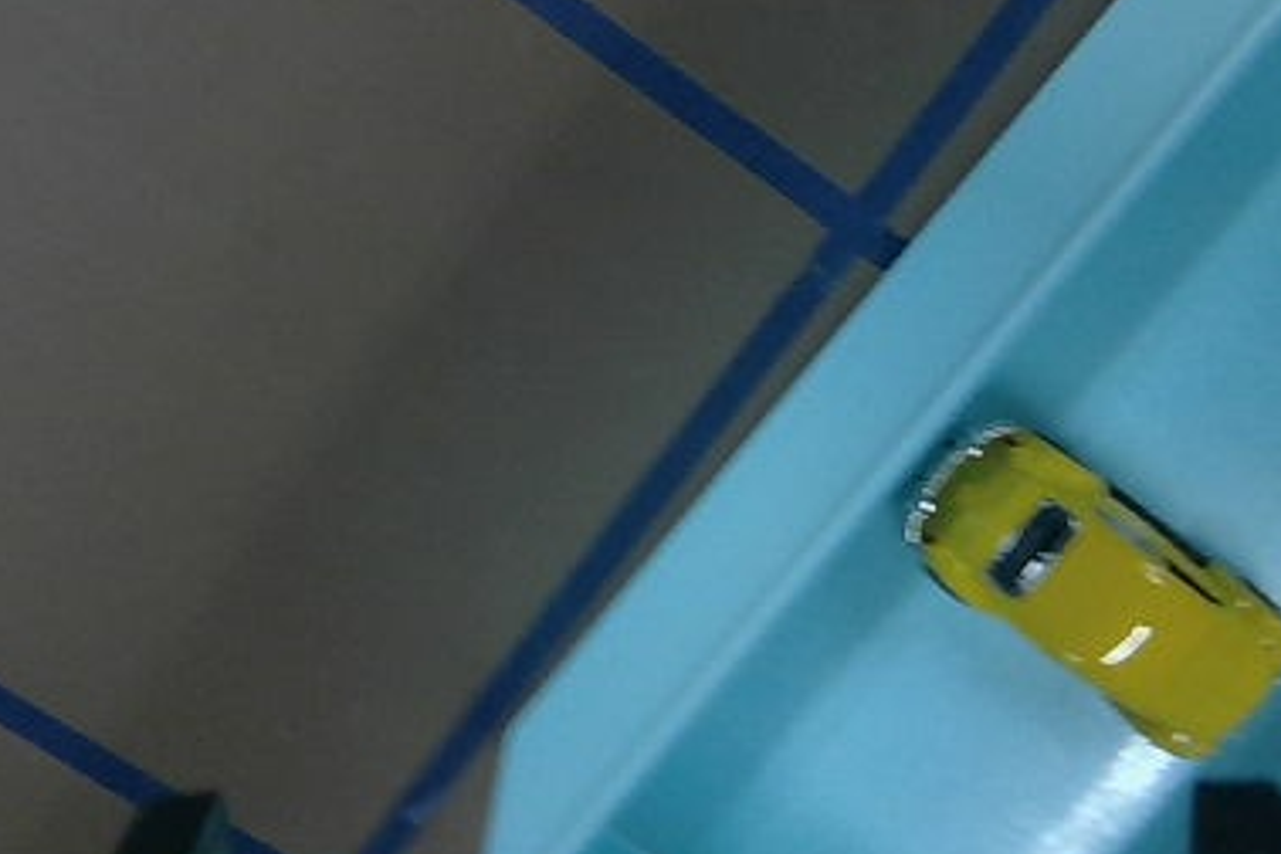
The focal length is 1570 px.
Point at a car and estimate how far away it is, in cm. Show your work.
Pixel: (1031, 540)
Endpoints: (1048, 653), (1148, 516)
Size in pixels = sqrt((1148 - 1048)**2 + (653 - 516)**2) = 170 px
Real size ~ 4.3 cm
Depth = focal length * real size / size in pixels = 1570 * 4.3 / 170 = 39.7 cm
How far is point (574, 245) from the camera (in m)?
0.397
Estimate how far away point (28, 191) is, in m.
0.391
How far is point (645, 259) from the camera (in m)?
0.398
